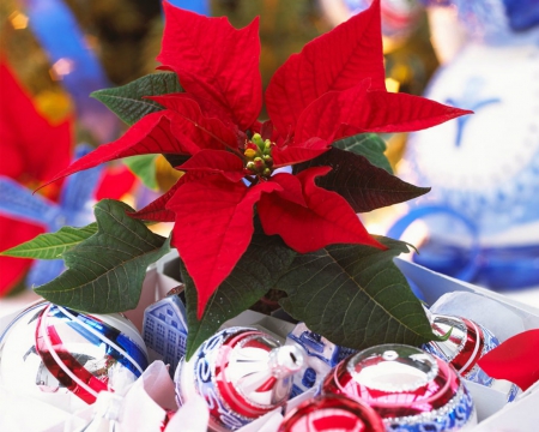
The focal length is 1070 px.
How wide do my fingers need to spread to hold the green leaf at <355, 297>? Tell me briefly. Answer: The green leaf at <355, 297> has a width of 6.2 cm.
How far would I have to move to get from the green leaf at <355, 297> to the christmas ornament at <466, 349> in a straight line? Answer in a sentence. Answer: In the real scene, the green leaf at <355, 297> and the christmas ornament at <466, 349> are separated by 8.2 cm, point to point.
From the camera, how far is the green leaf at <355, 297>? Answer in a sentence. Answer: From where the picture was taken, the green leaf at <355, 297> is about 59.6 cm away.
